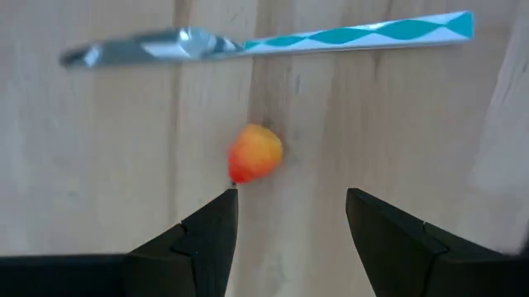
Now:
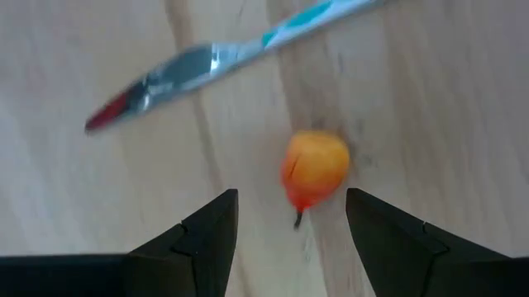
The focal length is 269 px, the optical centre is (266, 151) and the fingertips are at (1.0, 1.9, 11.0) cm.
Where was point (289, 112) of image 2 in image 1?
[248, 106]
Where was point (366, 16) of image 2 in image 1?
[324, 54]
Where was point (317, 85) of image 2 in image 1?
[276, 93]
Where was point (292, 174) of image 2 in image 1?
[236, 155]
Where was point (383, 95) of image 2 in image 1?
[319, 114]
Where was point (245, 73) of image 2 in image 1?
[223, 65]
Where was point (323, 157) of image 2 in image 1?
[264, 148]
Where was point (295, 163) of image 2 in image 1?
[241, 147]
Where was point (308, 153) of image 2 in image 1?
[254, 143]
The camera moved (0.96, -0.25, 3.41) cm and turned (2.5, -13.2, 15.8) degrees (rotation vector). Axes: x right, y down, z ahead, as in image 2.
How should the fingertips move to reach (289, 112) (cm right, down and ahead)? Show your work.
Match in image 1: (248, 106)
Lens distortion: small, but there's too little parallax to triangulate reliably
Depth ≈ 12.9 cm
Right of the camera = (x - centre x) · depth / focal length = (289 - 266) · 12.9 / 269 = 1.1 cm
Down from the camera = (y - centre y) · depth / focal length = (112 - 151) · 12.9 / 269 = -1.9 cm
Offset = (right, down, depth) - fingertips = (1.1, -1.9, 12.9) - (1.0, 1.9, 11.0) = (0.1, -3.8, 1.9) cm
Would the fingertips close on that exact spot? no
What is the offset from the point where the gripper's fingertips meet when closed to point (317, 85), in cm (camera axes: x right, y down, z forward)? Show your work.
Match in image 1: (276, 93)
Lens distortion: small
Corrected for the turn = (276, 93) rotated by (-2.5, 13.2, -15.8) degrees = (323, 94)
Parallax in y = 94 - 85 = 9 px, too small to triangulate
Depth ≈ 12.4 cm
Right of the camera = (x - centre x) · depth / focal length = (317 - 266) · 12.4 / 269 = 2.4 cm
Down from the camera = (y - centre y) · depth / focal length = (85 - 151) · 12.4 / 269 = -3.0 cm
Offset = (right, down, depth) - fingertips = (2.4, -3.0, 12.4) - (1.0, 1.9, 11.0) = (1.4, -4.9, 1.4) cm
Would the fingertips close on that exact spot? no
